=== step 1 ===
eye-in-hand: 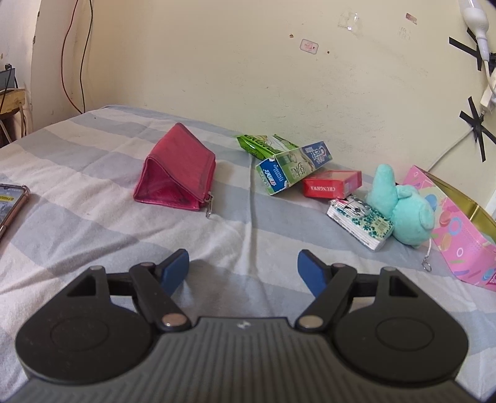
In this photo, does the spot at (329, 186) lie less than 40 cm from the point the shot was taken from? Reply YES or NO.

YES.

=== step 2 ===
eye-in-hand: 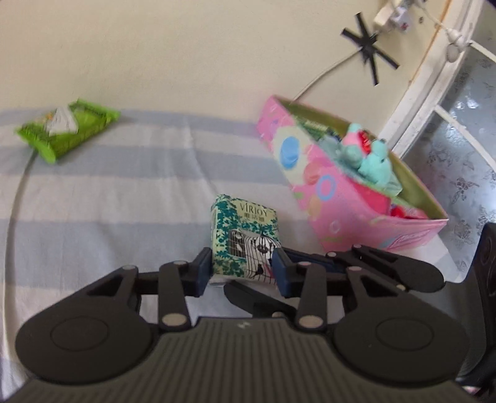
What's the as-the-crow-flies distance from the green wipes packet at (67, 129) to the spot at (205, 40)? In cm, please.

About 23.9 cm.

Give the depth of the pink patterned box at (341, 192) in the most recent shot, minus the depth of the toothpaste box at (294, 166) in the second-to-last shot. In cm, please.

-5.1 cm.

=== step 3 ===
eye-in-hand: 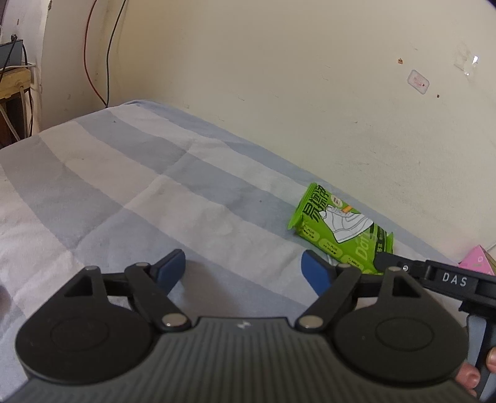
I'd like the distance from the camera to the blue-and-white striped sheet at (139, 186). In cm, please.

About 20.1 cm.

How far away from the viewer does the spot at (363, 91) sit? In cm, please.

About 26.6 cm.

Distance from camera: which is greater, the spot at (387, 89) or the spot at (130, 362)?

The spot at (387, 89).

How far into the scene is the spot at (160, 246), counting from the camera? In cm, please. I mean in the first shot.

About 16.7 cm.

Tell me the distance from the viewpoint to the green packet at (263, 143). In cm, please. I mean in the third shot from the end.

About 35.3 cm.

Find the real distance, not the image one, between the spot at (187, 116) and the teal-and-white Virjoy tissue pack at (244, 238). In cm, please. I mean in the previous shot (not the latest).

About 27.9 cm.

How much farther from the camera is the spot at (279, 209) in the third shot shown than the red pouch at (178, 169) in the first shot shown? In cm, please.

4.2 cm.

